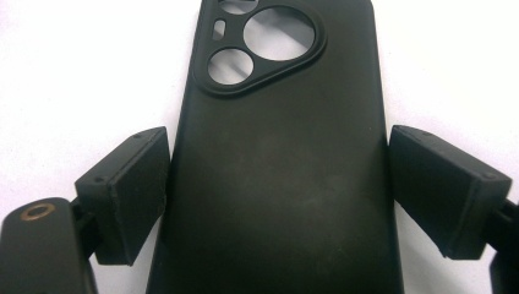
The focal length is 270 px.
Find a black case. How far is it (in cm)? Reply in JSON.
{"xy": [278, 227], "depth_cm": 7.9}
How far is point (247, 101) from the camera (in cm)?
9.2
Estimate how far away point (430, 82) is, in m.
0.114
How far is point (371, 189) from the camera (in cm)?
8.2
